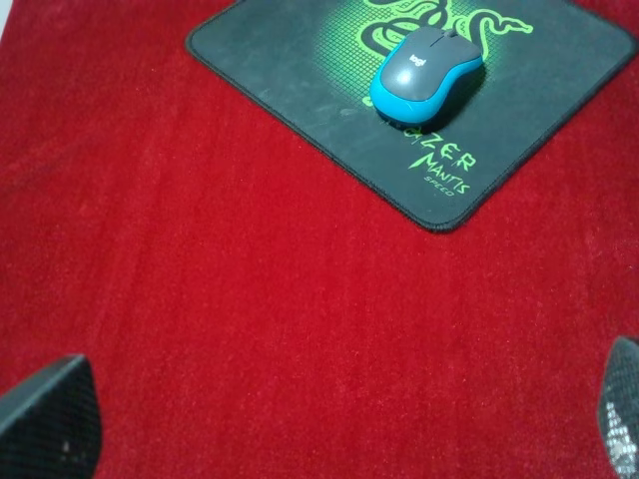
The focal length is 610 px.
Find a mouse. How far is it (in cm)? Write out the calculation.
Position in the image: (411, 85)
Edge pixels: (383, 115), (458, 35)
Size in pixels = sqrt((458 - 383)**2 + (115 - 35)**2) = 110 px
True size ~ 8.2 cm
Depth = focal length * true size / size in pixels = 610 * 8.2 / 110 = 45.5 cm
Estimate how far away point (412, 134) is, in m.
0.438
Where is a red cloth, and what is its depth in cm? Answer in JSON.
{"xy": [272, 326], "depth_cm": 36.9}
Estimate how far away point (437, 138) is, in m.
0.435
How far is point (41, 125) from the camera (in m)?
0.463
